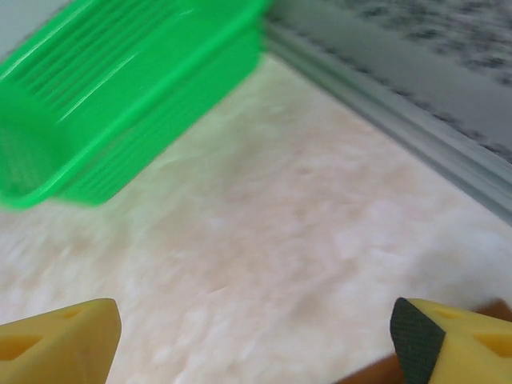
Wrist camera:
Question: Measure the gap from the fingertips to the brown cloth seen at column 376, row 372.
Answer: 19.4 centimetres

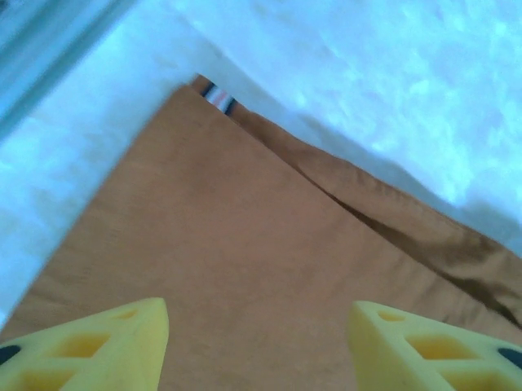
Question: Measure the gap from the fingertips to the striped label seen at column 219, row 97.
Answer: 15.0 centimetres

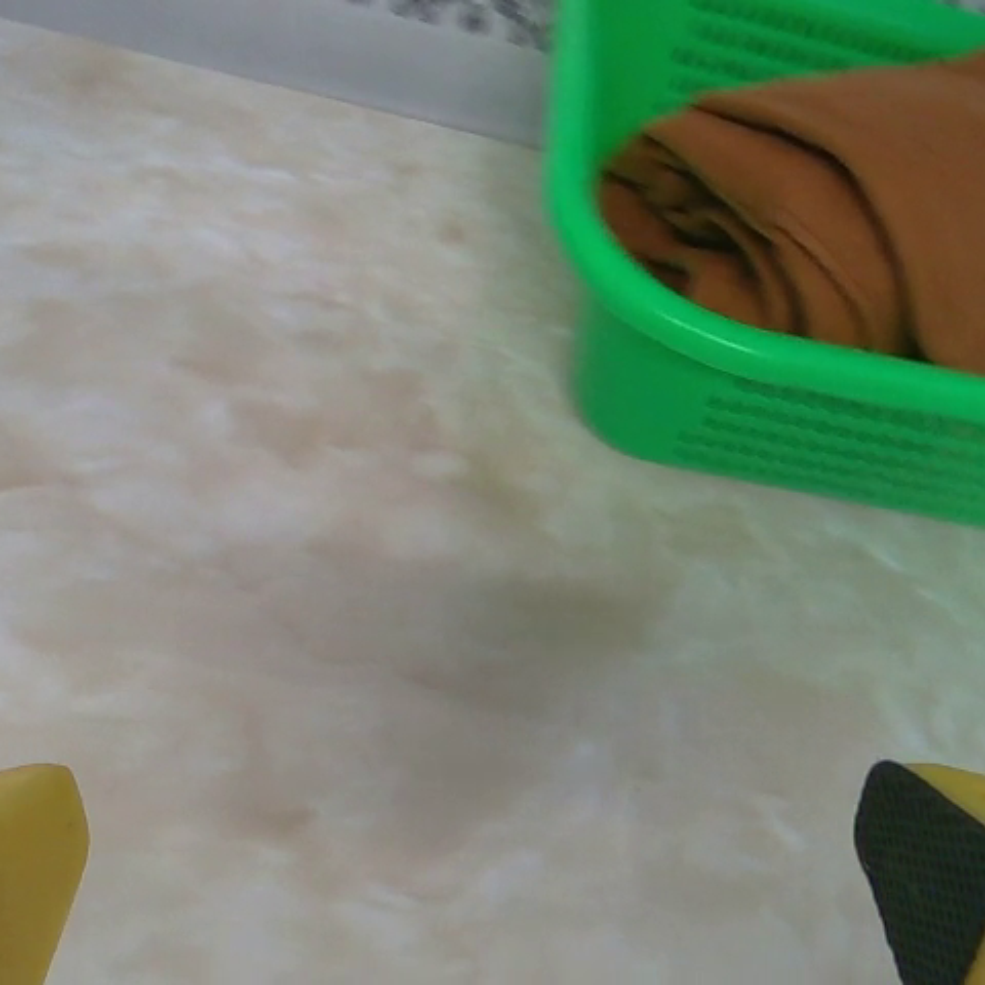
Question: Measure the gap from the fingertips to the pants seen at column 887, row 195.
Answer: 22.2 centimetres

